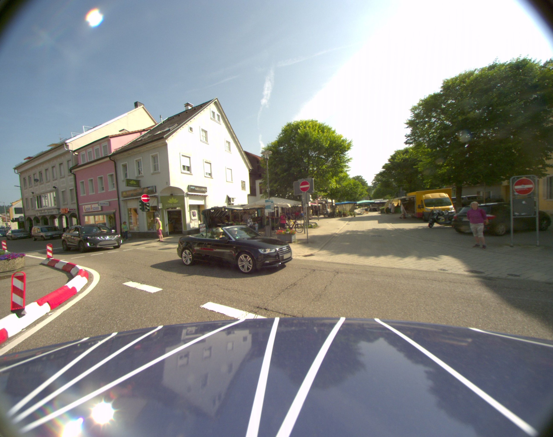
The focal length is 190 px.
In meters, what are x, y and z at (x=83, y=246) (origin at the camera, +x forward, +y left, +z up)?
(10.84, 10.84, -1.44)

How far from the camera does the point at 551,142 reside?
9.83 meters

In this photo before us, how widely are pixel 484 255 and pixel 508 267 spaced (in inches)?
59.0

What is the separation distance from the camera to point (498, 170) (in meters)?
10.5

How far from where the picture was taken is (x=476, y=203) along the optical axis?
918 inches

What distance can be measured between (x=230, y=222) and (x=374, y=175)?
24556mm

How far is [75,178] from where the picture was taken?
21959mm

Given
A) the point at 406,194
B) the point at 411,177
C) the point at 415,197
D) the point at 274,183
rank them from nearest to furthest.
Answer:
the point at 274,183
the point at 415,197
the point at 411,177
the point at 406,194

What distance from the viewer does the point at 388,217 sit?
90.1 feet

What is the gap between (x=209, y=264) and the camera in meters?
6.05

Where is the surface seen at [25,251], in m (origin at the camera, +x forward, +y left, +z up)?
(14.10, 18.34, -2.23)

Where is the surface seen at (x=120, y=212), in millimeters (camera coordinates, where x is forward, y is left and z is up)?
(18326, 14842, 766)

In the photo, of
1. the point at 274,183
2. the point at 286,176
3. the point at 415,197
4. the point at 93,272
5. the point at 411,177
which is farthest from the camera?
the point at 411,177

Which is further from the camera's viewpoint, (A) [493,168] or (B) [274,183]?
(B) [274,183]

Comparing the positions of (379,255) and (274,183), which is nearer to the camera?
(379,255)

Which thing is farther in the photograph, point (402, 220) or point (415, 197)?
point (402, 220)

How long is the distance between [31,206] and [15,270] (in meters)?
36.6

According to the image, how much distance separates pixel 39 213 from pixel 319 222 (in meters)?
40.0

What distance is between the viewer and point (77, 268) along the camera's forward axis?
7.80 m

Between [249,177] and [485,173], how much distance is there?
75.4 ft

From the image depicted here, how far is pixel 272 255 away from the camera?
541 centimetres

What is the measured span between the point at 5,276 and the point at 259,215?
707 inches

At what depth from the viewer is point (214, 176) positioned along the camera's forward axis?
62.9 ft
